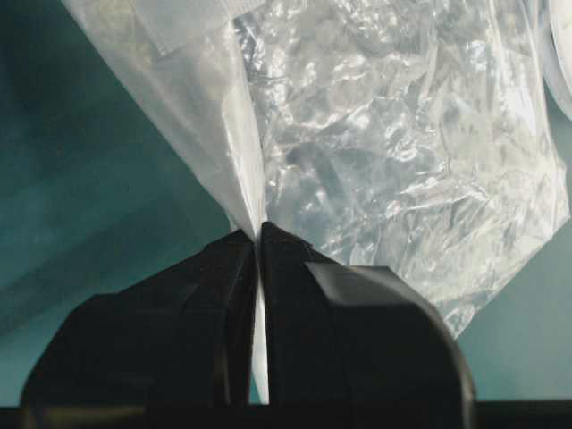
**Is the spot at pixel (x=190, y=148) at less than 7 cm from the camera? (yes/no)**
no

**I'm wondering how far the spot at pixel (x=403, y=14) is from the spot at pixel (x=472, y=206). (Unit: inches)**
About 3.2 in.

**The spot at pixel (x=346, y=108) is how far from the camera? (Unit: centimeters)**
18.5 cm, roughly.

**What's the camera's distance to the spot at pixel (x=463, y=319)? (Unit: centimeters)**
Maybe 24.0 cm.

